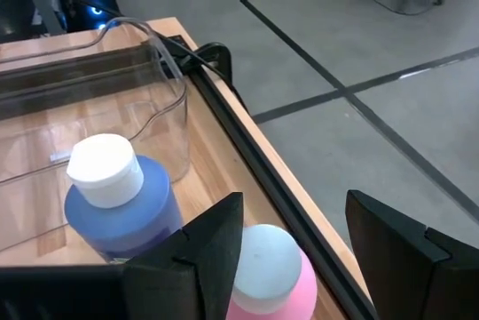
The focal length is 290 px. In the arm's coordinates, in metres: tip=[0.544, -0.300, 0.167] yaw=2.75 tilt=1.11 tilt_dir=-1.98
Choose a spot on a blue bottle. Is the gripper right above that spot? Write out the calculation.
Blue bottle: pixel (120, 209)
Spot straight below the gripper: below the picture
Offset right in the picture ≈ -0.082 m
Offset up in the picture ≈ 0.012 m
Picture right, in the arm's axes = (cos(yaw), sin(yaw)) = (cos(2.75), sin(2.75)) = (-0.924, 0.382)
Picture up, in the arm's axes = (-sin(yaw), cos(yaw)) = (-0.382, -0.924)
Move = offset right * picture right + offset up * picture up = -0.082 * (-0.924, 0.382) + 0.012 * (-0.382, -0.924) = (0.071, -0.042) m
New position = tip + move = (0.544, -0.300) + (0.071, -0.042) = (0.615, -0.342) m
Distance to move = sqrt(0.071^2 + (-0.042)^2) = 0.082 m
Lined up (within 0.02 m)? 0.082 >= 0.02, so no
